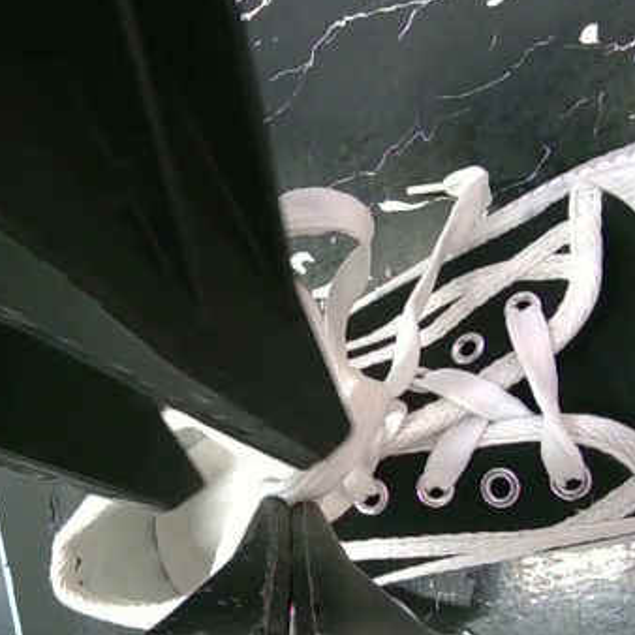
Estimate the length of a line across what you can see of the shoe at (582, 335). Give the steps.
True span ≈ 8.7 cm
Edges: (558, 179), (615, 539)
Span in the image = √((615 - 558)² + (539 - 179)²) = 364 px
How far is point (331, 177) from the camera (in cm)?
26.3
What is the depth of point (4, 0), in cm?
8.2
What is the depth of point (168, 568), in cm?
26.4
